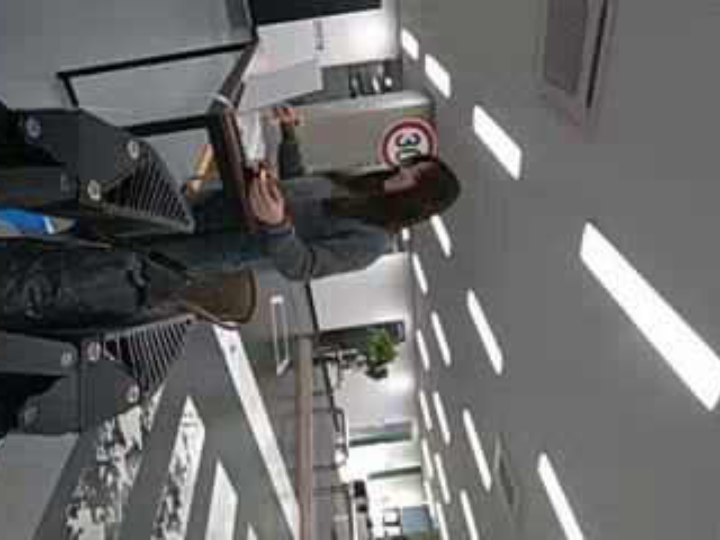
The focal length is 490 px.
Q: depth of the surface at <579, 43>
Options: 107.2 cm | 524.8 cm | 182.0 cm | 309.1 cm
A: 309.1 cm
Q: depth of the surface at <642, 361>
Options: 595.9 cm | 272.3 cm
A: 272.3 cm
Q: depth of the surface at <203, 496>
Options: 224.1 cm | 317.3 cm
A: 317.3 cm
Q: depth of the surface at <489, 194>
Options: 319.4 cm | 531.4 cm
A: 531.4 cm
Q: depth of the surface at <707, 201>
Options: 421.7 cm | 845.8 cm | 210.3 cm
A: 210.3 cm
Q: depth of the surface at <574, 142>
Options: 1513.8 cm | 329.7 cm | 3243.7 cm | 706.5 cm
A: 329.7 cm
